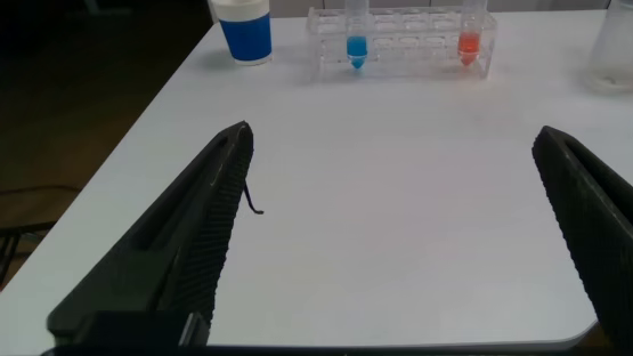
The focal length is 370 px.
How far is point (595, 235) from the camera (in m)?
0.084
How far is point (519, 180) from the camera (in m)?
0.344
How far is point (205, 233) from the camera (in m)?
0.079
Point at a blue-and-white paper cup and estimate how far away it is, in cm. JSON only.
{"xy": [240, 2], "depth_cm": 52.0}
